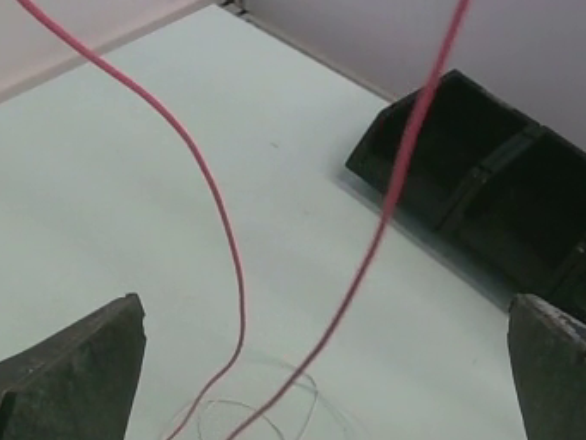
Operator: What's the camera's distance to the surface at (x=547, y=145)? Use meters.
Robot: approx. 0.707 meters
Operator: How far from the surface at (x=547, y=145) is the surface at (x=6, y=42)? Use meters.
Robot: approx. 0.579 meters
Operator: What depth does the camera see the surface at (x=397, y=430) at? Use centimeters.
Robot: approx. 52.4 centimeters
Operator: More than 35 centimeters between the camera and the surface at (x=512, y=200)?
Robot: yep
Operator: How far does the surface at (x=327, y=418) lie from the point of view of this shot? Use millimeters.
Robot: approx. 522 millimeters
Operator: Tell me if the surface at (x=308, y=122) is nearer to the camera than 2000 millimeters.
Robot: yep
